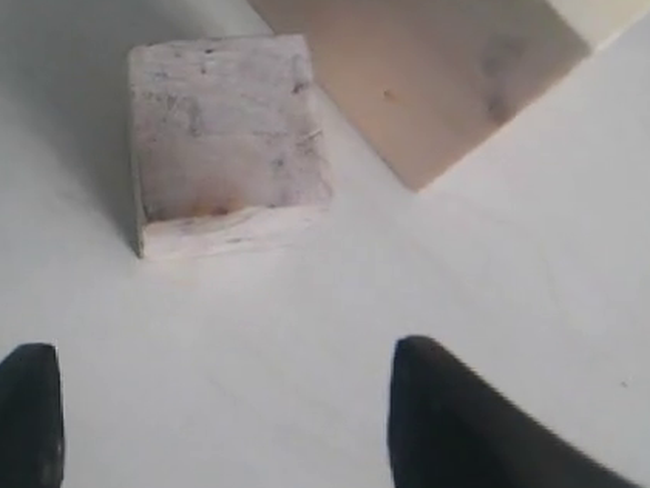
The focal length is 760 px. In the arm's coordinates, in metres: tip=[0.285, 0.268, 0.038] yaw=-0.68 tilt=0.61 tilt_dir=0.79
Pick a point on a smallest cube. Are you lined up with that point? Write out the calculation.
Smallest cube: pixel (227, 145)
Where the gripper would land, going straight down: (199, 390)
Offset right in the picture ~ 0.002 m
Offset up in the picture ~ 0.050 m
Picture right, in the arm's axes = (cos(yaw), sin(yaw)) = (cos(-0.68), sin(-0.68)) = (0.778, -0.629)
Picture up, in the arm's axes = (-sin(yaw), cos(yaw)) = (0.629, 0.778)
Move = offset right * picture right + offset up * picture up = 0.002 * (0.778, -0.629) + 0.050 * (0.629, 0.778) = (0.033, 0.038) m
Target = tip + move = (0.285, 0.268) + (0.033, 0.038) = (0.318, 0.306) m
Length of the move = sqrt(0.033**2 + 0.038**2) = 0.050 m
Lined up (within 0.02 m)? 0.050 >= 0.02, so no
